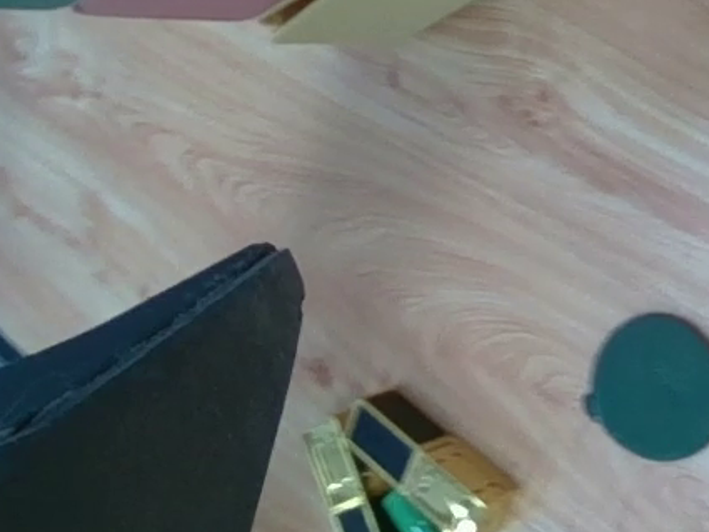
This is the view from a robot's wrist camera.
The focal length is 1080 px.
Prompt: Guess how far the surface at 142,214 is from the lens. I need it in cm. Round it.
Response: 60 cm

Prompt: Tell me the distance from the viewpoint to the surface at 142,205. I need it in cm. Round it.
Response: 60 cm

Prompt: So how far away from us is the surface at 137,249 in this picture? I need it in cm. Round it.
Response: 60 cm

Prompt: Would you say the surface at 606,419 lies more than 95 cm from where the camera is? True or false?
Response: False

